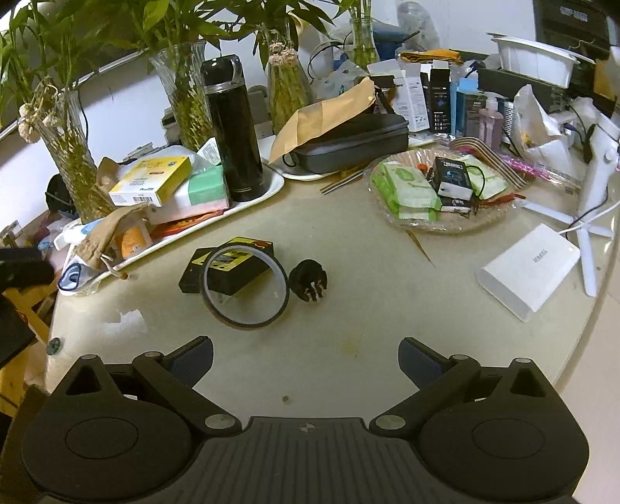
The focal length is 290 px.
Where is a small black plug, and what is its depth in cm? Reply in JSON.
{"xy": [308, 280], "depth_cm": 28.1}
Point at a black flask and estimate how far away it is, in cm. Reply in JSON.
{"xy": [234, 127], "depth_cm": 38.5}
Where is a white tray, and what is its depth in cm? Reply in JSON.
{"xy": [271, 185], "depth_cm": 48.0}
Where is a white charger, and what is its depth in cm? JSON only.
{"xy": [529, 267], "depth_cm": 24.6}
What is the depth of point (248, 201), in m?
0.461
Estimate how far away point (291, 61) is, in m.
0.395
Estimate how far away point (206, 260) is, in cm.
26.4
